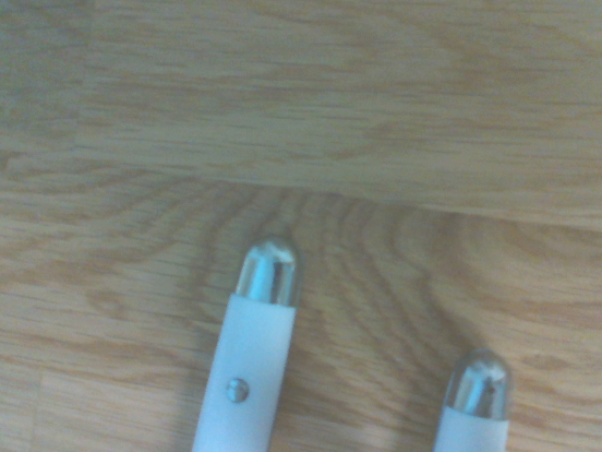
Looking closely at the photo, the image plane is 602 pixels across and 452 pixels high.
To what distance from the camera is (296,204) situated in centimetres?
15.2

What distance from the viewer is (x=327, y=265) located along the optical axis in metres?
0.151

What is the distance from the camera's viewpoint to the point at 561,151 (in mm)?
146

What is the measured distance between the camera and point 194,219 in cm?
15.5

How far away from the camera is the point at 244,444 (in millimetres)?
132

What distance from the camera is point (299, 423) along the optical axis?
15.0cm

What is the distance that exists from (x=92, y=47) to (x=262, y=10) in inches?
1.64

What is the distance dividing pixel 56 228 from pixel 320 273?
0.064m

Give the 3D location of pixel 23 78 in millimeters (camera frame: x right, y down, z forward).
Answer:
(-67, -36, 161)

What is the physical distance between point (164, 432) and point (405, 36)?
0.349 feet

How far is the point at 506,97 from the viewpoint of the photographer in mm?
147

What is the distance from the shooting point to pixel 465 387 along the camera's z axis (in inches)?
5.41

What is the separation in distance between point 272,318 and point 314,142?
0.137 feet

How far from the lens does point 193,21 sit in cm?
15.6

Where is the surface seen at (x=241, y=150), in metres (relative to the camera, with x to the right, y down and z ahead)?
(-0.014, -0.018, 0.154)

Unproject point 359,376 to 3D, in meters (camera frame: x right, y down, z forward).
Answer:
(0.013, 0.034, 0.149)

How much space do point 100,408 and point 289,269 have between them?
0.057m

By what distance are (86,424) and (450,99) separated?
11.3cm
